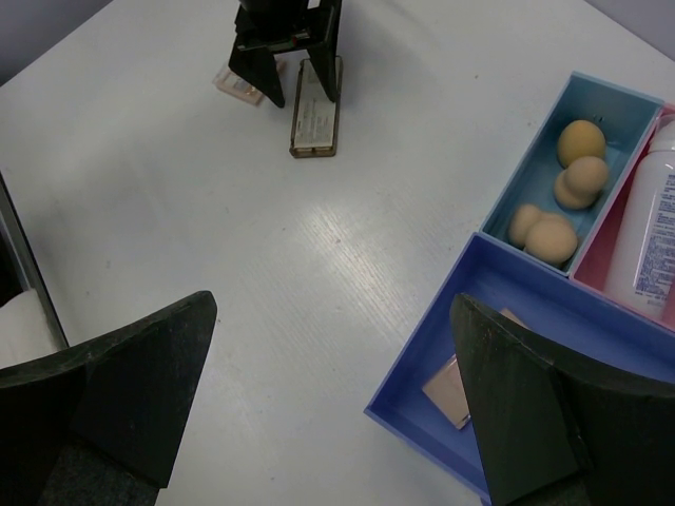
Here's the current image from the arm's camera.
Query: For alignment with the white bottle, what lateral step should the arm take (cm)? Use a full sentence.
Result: The left/right gap between the gripper fingers and the white bottle measures 22.8cm right.
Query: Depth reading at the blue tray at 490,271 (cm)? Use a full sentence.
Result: The blue tray at 490,271 sits 38.4cm from the camera.
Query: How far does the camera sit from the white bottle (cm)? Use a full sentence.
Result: Measured from the camera, the white bottle is 31.1cm away.
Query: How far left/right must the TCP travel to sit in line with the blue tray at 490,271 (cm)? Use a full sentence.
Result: The lateral move that lines the hand up with the blue tray at 490,271 is 13.9cm right.
